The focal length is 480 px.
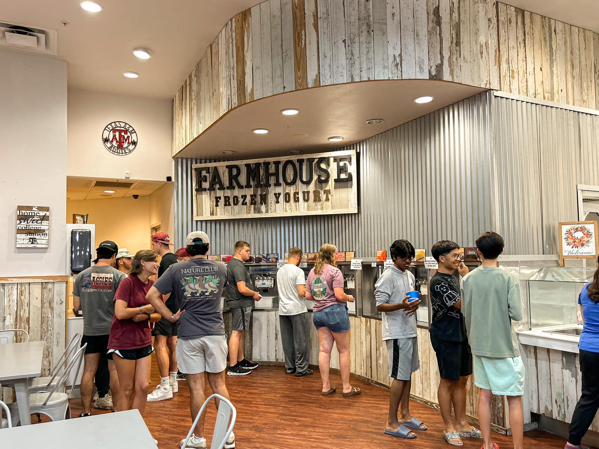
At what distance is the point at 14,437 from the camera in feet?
6.37

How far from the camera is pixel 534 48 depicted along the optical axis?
476 cm

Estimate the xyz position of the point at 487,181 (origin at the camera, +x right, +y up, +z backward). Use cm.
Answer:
(173, 39, -439)

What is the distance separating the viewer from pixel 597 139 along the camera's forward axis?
5.13 metres

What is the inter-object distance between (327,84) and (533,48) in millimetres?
2199

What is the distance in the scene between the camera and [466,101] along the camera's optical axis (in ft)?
15.4

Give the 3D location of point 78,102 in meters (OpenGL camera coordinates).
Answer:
(-3.09, 1.70, -6.66)

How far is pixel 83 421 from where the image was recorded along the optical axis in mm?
2123

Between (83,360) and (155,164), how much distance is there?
121 inches

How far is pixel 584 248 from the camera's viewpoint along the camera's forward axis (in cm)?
430

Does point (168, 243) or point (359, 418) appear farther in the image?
point (168, 243)

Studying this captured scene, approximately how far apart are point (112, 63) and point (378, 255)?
397 cm

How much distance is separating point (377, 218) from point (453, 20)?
2.54m

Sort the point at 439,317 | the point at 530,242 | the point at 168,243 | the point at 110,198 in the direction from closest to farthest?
the point at 439,317
the point at 530,242
the point at 168,243
the point at 110,198

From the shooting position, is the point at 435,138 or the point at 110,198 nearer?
the point at 435,138

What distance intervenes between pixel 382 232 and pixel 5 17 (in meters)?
4.69

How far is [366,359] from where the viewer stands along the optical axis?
18.6ft

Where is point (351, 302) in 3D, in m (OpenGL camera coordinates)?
(0.65, -0.97, -5.96)

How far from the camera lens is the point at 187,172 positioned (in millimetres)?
7171

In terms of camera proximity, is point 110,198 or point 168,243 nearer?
point 168,243

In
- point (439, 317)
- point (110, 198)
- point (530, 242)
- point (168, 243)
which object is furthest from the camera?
point (110, 198)

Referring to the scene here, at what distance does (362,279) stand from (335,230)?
1214mm

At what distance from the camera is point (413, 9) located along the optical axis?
4157 millimetres
